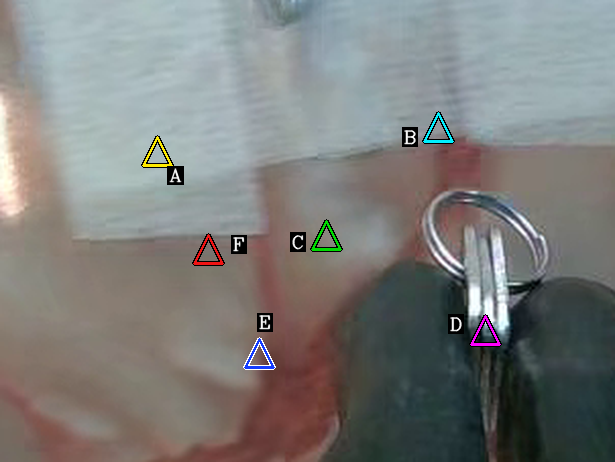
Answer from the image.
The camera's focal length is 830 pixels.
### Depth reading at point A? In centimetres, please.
12 cm

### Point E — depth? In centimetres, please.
13 cm

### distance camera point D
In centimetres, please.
9 cm

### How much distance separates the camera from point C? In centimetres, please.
12 cm

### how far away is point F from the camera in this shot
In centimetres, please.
13 cm

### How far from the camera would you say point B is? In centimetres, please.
11 cm

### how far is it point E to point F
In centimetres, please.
2 cm

